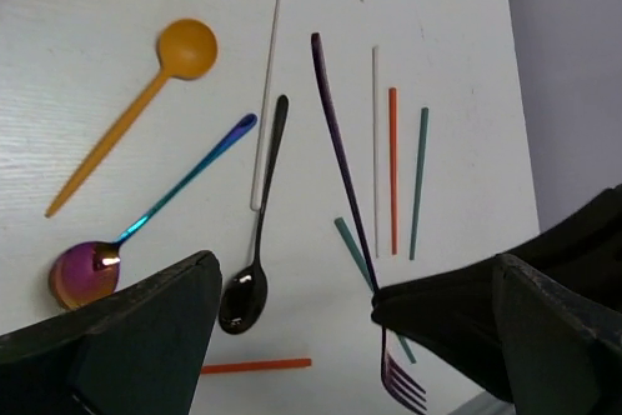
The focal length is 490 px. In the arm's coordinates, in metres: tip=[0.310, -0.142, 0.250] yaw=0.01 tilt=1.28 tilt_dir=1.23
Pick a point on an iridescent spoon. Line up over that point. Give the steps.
Iridescent spoon: pixel (88, 273)
Going straight down, the gripper lands at: (75, 293)
Offset right in the image ≈ -0.003 m
Offset up in the image ≈ 0.010 m
Image right, in the arm's axes = (cos(yaw), sin(yaw)) = (cos(0.01), sin(0.01)) = (1.000, 0.010)
Image up, in the arm's axes = (-sin(yaw), cos(yaw)) = (-0.010, 1.000)
Move = offset right * image right + offset up * image up = -0.003 * (1.000, 0.010) + 0.010 * (-0.010, 1.000) = (-0.003, 0.010) m
Goal = tip + move = (0.310, -0.142) + (-0.003, 0.010) = (0.307, -0.132) m
Distance to move = sqrt((-0.003)^2 + 0.010^2) = 0.010 m
Lined up before moving (within 0.02 m)? 0.010 < 0.02, so yes
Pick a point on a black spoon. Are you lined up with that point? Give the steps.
Black spoon: pixel (247, 291)
Going straight down, the gripper lands at: (75, 293)
Offset right in the image ≈ 0.123 m
Offset up in the image ≈ 0.008 m
Image right, in the arm's axes = (cos(yaw), sin(yaw)) = (cos(0.01), sin(0.01)) = (1.000, 0.010)
Image up, in the arm's axes = (-sin(yaw), cos(yaw)) = (-0.010, 1.000)
Move = offset right * image right + offset up * image up = 0.123 * (1.000, 0.010) + 0.008 * (-0.010, 1.000) = (0.123, 0.009) m
Goal = tip + move = (0.310, -0.142) + (0.123, 0.009) = (0.433, -0.133) m
Distance to move = sqrt(0.123^2 + 0.009^2) = 0.123 m
Lined up (within 0.02 m)? 0.123 >= 0.02, so no
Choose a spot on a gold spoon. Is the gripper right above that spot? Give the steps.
Gold spoon: pixel (170, 66)
Going straight down, the gripper lands at: (75, 293)
Offset right in the image ≈ 0.037 m
Offset up in the image ≈ 0.166 m
Image right, in the arm's axes = (cos(yaw), sin(yaw)) = (cos(0.01), sin(0.01)) = (1.000, 0.010)
Image up, in the arm's axes = (-sin(yaw), cos(yaw)) = (-0.010, 1.000)
Move = offset right * image right + offset up * image up = 0.037 * (1.000, 0.010) + 0.166 * (-0.010, 1.000) = (0.035, 0.166) m
Goal = tip + move = (0.310, -0.142) + (0.035, 0.166) = (0.345, 0.024) m
Distance to move = sqrt(0.035^2 + 0.166^2) = 0.170 m
Lined up (within 0.02 m)? 0.170 >= 0.02, so no
